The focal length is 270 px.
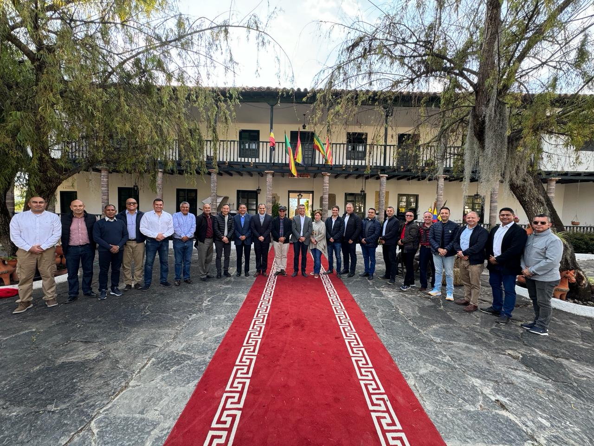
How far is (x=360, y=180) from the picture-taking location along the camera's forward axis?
578 inches

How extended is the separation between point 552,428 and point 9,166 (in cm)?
692

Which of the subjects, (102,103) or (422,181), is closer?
(102,103)

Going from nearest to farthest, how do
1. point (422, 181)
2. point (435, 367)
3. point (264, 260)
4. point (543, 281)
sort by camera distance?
point (435, 367)
point (543, 281)
point (264, 260)
point (422, 181)

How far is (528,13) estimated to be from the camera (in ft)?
12.2

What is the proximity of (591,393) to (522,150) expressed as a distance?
3687mm

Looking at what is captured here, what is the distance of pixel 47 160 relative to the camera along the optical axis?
169 inches

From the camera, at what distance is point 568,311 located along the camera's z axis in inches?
178

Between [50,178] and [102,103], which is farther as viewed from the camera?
[50,178]

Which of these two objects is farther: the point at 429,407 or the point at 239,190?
the point at 239,190

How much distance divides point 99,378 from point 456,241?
17.1ft

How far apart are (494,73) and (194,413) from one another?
18.2 feet

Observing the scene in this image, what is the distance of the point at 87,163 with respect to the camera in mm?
5129

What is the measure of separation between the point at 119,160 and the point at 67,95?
160 centimetres

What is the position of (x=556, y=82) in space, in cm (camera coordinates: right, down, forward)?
(390, -210, 404)

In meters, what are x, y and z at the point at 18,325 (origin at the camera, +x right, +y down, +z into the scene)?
(-3.67, 1.35, 3.54)

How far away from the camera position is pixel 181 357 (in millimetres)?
2857

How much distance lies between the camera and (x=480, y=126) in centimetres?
452

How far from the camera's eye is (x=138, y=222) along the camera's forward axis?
5027 millimetres

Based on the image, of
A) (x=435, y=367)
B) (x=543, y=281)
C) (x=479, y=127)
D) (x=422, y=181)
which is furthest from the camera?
(x=422, y=181)

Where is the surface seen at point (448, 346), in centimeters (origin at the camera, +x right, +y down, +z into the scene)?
(181, 148, 321)

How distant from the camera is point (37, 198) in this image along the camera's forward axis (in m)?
4.06

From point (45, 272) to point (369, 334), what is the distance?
492cm
